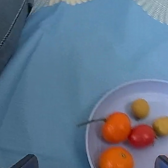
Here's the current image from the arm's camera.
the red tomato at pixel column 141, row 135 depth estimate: 262 millimeters.
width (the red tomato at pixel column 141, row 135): 34 millimeters.
